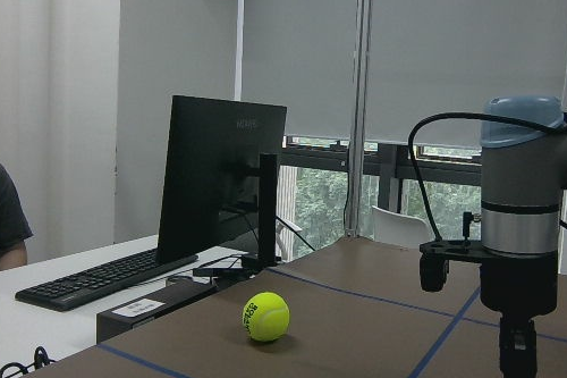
The real width of the yellow tennis ball at (x=267, y=313) is roughly 2.6 inches.
The z-distance from the camera to the yellow tennis ball at (x=267, y=313) is 29.2 inches.
